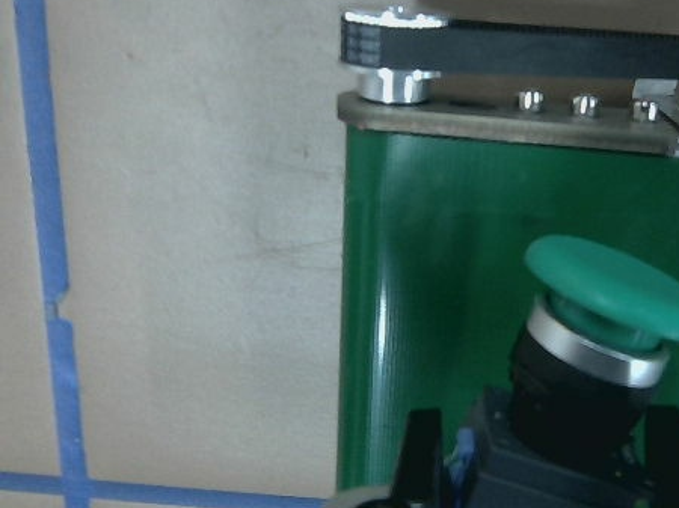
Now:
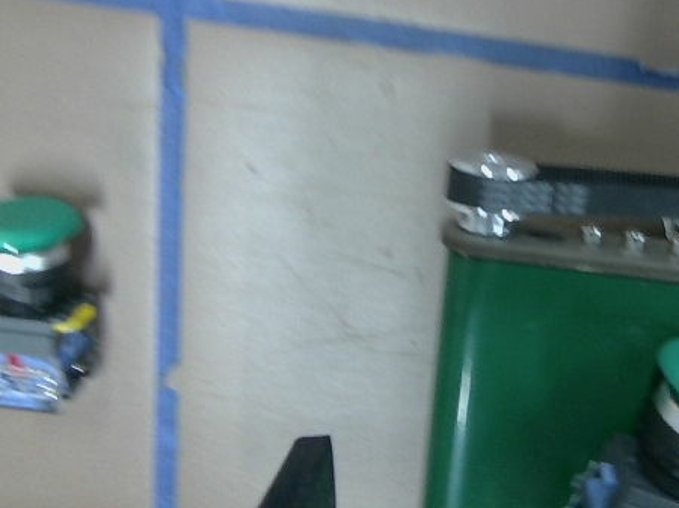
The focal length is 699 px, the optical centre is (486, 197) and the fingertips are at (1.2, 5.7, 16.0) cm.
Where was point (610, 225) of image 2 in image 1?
[556, 91]
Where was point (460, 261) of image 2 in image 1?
[358, 137]
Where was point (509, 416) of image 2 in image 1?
[433, 328]
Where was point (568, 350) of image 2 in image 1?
[502, 242]
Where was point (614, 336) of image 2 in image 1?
[560, 224]
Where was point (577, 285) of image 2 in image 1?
[507, 160]
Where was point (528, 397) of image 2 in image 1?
[455, 305]
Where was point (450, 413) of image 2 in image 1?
[361, 330]
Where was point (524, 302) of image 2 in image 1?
[443, 184]
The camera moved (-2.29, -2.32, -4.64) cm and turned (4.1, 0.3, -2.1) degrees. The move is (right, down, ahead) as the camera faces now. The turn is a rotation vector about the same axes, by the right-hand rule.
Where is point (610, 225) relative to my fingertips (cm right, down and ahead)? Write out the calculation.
Match in image 1: (556, 91)
Lens distortion: small
Corrected for the turn = (556, 91) rotated by (-4.1, -0.3, 2.1) degrees = (555, 144)
Parallax in y = 144 − 225 = -81 px
Pixels from centre = 144 − 197 = -53 px
Depth = (focal length × move down − pixels from centre × move ahead) / parallax = (699 × (-2.32) − (-53) × (-4.64)) / (-81) = (-1621.68 − 245.92) / (-81) = -1867.6 / (-81) = 23.1 cm
Right of the camera = (x − centre x) × depth / focal length = (610 − 486) × 23.1 / 699 = 4.1 cm
Down from the camera = (y − centre y) × depth / focal length = (225 − 197) × 23.1 / 699 = 0.9 cm
Offset = (right, down, depth) − fingertips = (4.1, 0.9, 23.1) − (1.2, 5.7, 16.0) = (2.9, -4.8, 7.1) cm
Would closing now pinch that exact spot? no
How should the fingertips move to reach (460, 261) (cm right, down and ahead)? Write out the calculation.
Match in image 1: (358, 137)
Lens distortion: small
Corrected for the turn = (358, 137) rotated by (-4.1, -0.3, 2.1) degrees = (356, 182)
Parallax in x = 356 − 460 = -104 px
Pixels from centre = 356 − 486 = -130 px
Depth = (focal length × move right − pixels from centre × move ahead) / parallax = (699 × (-2.29) − (-130) × (-4.64)) / (-104) = (-1600.71 − 603.2) / (-104) = -2203.91 / (-104) = 21.2 cm
Right of the camera = (x − centre x) × depth / focal length = (460 − 486) × 21.2 / 699 = -0.8 cm
Down from the camera = (y − centre y) × depth / focal length = (261 − 197) × 21.2 / 699 = 1.9 cm
Offset = (right, down, depth) − fingertips = (-0.8, 1.9, 21.2) − (1.2, 5.7, 16.0) = (-2.0, -3.8, 5.2) cm
Would closing now pinch that exact spot? no
